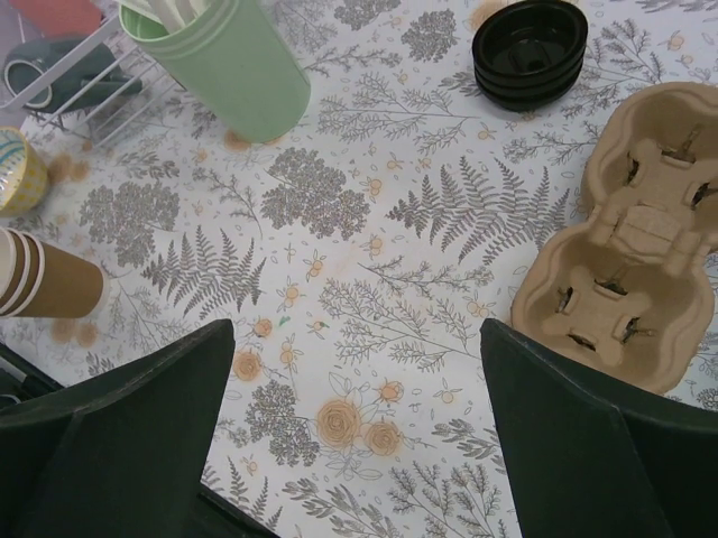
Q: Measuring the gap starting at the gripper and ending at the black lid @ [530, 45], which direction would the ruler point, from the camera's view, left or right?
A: Right.
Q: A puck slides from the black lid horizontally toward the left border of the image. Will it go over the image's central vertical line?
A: Yes.
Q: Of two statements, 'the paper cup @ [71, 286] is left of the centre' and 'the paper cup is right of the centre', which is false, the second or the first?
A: The second.
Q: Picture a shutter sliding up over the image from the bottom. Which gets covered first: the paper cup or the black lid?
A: The paper cup.
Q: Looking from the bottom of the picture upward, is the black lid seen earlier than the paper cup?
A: No.
